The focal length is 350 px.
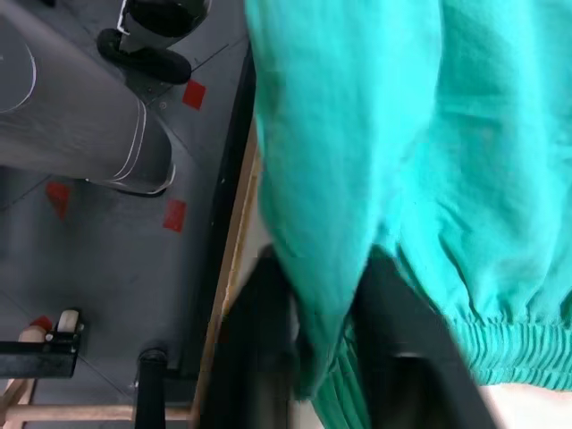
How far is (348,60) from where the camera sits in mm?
63

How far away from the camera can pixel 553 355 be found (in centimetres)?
11.2

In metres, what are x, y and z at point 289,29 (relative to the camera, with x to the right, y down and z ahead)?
(0.001, -0.033, 0.062)

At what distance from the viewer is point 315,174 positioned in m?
0.064

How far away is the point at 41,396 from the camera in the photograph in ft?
2.247

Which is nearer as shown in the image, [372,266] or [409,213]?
[372,266]

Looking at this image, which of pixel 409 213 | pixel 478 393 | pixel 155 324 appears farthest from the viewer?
pixel 155 324

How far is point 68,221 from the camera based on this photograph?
2.235 feet

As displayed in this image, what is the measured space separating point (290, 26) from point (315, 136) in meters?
0.020

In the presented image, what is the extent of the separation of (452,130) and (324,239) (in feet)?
0.214

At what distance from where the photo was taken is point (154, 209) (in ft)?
2.398

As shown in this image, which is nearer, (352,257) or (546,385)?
(352,257)

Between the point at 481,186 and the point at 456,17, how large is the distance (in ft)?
0.158

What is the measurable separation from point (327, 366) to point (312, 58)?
0.060m

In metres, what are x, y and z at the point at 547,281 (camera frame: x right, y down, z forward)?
(0.090, 0.022, 0.118)

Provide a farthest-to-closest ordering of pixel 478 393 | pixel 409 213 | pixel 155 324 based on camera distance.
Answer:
pixel 155 324, pixel 409 213, pixel 478 393

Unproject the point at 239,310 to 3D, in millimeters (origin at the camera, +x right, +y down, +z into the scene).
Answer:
(-8, 17, 64)

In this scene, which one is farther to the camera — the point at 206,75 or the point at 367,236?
the point at 206,75

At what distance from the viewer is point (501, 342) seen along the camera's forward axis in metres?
0.109

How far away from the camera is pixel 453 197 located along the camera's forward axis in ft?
0.352

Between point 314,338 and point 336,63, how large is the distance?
0.052m

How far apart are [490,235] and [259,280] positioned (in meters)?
0.079

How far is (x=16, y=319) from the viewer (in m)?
0.669
